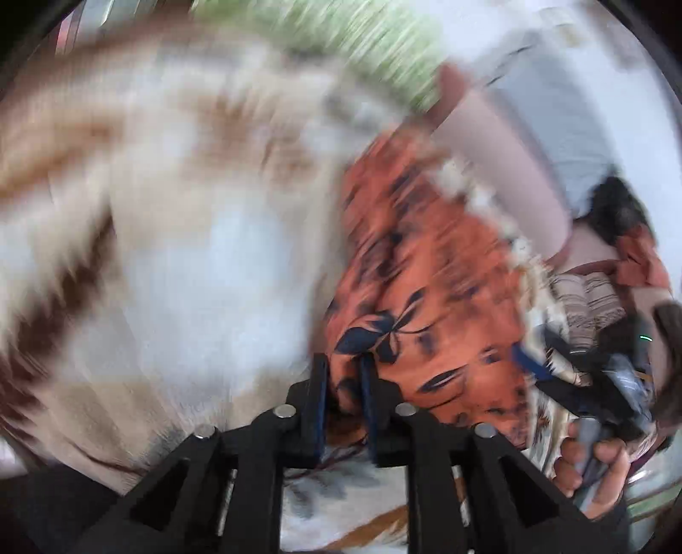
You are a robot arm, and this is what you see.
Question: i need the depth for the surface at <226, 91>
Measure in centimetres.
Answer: 17.0cm

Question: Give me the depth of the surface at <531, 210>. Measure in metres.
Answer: 0.624m

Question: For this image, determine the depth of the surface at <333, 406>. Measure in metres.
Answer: 0.110m

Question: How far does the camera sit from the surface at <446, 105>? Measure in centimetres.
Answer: 47.5cm

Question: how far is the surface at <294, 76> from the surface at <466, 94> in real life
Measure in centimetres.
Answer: 47.4cm

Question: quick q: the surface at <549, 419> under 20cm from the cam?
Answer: nope

